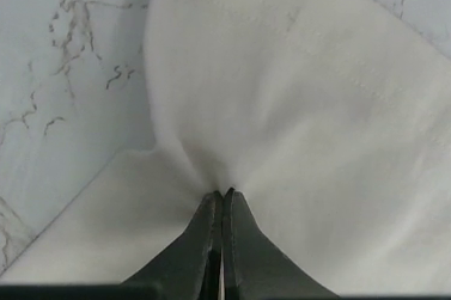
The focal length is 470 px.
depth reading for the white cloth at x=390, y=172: 0.168 m
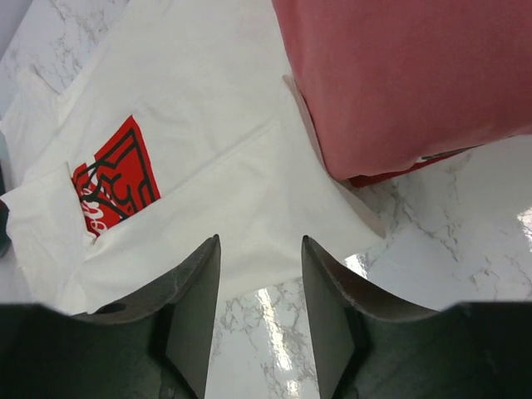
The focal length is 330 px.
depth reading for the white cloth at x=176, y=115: 0.339 m
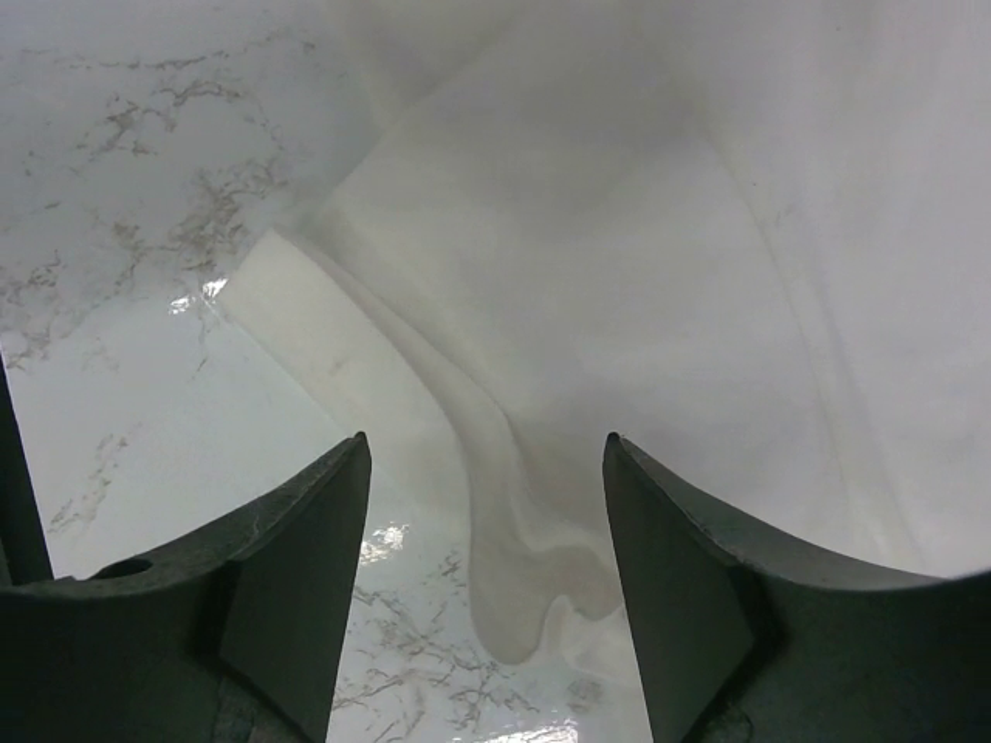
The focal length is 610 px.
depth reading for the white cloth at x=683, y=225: 0.196 m
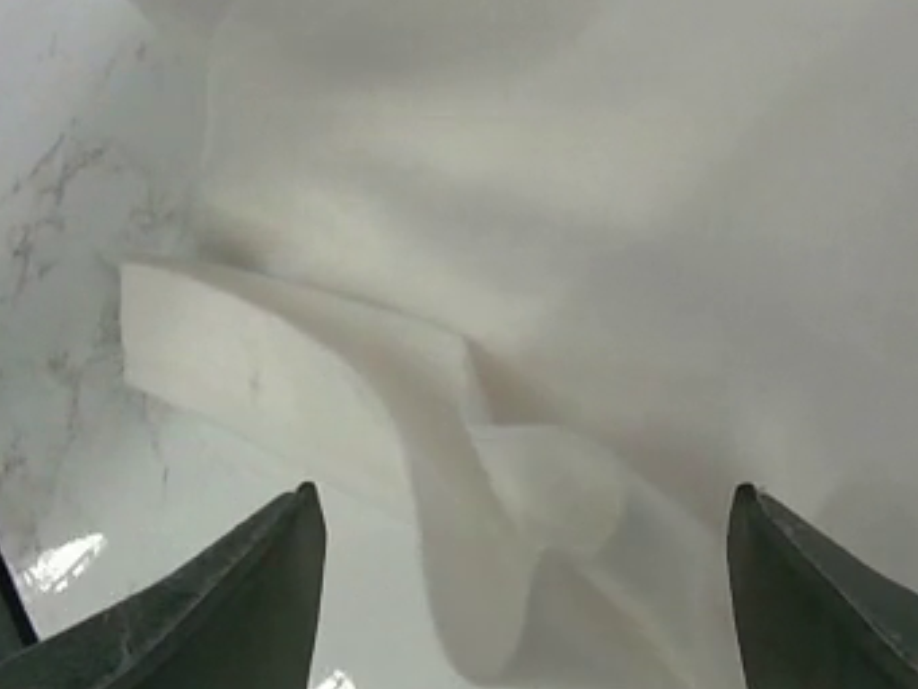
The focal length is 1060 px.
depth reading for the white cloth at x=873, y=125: 0.185 m
